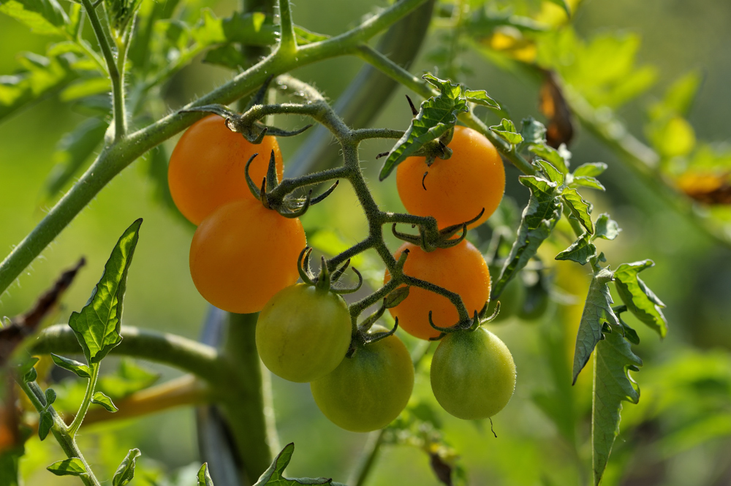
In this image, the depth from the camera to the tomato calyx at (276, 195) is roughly two hundred thirty-three millimetres.
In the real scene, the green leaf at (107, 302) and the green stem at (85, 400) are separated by twenty-six millimetres, point to point.
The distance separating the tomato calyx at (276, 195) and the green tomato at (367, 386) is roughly fifty millimetres.
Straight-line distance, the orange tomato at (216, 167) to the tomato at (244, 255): twenty-seven millimetres.
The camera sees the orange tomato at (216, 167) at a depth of two hundred forty-two millimetres.
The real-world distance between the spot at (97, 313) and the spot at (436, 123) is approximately ninety-one millimetres.
